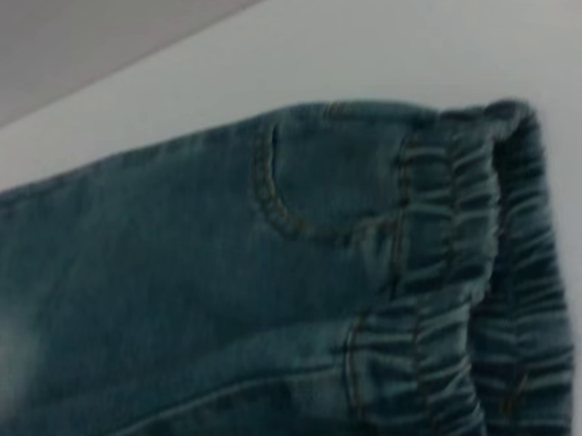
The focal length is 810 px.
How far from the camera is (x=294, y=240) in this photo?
356 mm

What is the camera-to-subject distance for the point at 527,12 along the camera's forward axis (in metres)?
0.36

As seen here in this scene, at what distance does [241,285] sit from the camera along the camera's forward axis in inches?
14.19

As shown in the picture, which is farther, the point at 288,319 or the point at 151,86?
the point at 151,86

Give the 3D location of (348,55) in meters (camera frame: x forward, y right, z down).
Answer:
(0.410, 0.029, -0.082)

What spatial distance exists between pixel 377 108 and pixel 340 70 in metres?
0.05

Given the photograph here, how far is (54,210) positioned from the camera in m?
0.46

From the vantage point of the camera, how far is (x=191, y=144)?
16.79 inches

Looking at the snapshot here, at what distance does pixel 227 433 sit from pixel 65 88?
293mm

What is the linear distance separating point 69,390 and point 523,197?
0.733 ft

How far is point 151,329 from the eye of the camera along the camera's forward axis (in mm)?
377

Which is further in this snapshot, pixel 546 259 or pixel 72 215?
pixel 72 215

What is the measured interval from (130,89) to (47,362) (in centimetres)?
17.6

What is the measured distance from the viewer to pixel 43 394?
0.39 m

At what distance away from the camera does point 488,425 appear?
27.1 centimetres

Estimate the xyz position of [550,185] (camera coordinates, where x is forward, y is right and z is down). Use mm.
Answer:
(309, 100, -13)

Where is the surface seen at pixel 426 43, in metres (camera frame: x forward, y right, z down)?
(0.385, 0.064, -0.083)

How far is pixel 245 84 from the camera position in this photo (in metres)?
0.44

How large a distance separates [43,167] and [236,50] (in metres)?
0.14

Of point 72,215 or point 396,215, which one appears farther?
point 72,215

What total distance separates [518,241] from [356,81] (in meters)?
0.13
